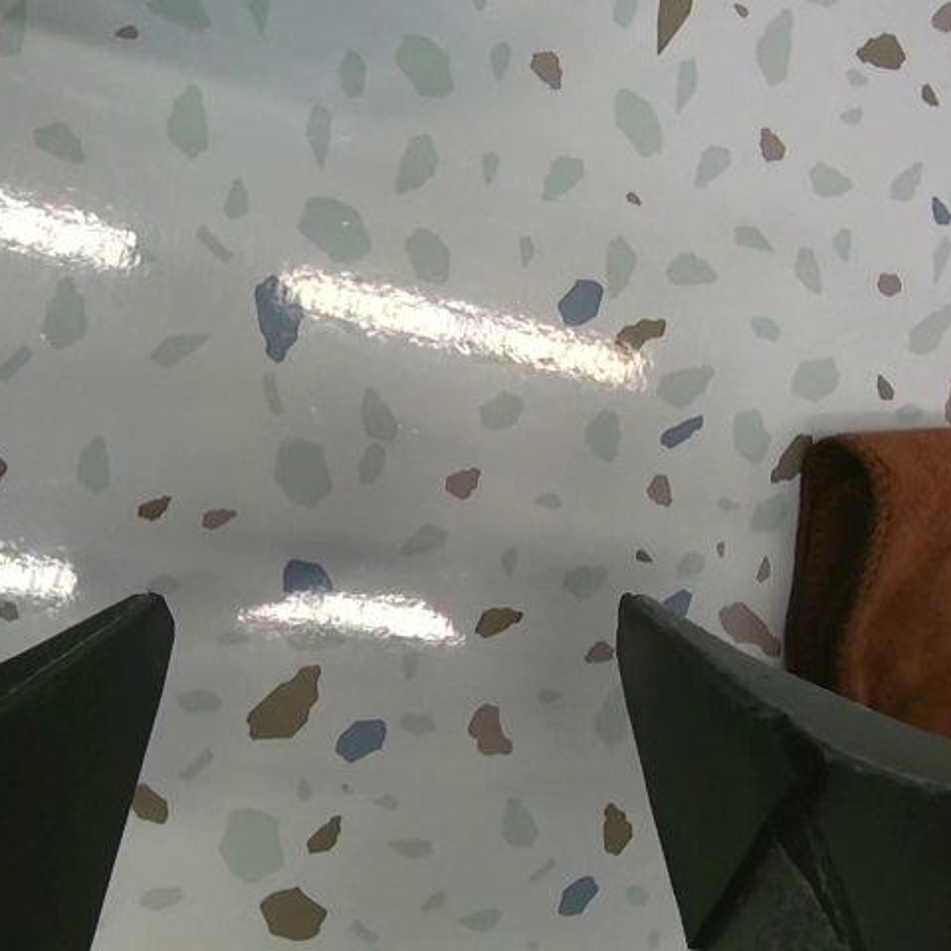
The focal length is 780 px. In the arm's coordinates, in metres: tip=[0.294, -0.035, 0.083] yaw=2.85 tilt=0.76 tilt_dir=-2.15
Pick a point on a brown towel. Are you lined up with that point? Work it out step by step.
Brown towel: pixel (920, 619)
Going straight down, the gripper lands at: (332, 538)
Gap right in the image ≈ 0.203 m
Gap up in the image ≈ -0.036 m
Image right, in the arm's axes = (cos(yaw), sin(yaw)) = (cos(2.85), sin(2.85)) = (-0.958, 0.287)
Image up, in the arm's axes = (-sin(yaw), cos(yaw)) = (-0.287, -0.958)
Move = gap right * image right + gap up * image up = 0.203 * (-0.958, 0.287) + (-0.036) * (-0.287, -0.958) = (-0.184, 0.093) m
Goal = tip + move = (0.294, -0.035) + (-0.184, 0.093) = (0.110, 0.058) m
Length of the move = sqrt((-0.184)^2 + 0.093^2) = 0.206 m
Lined up (within 0.02 m)? 0.206 >= 0.02, so no
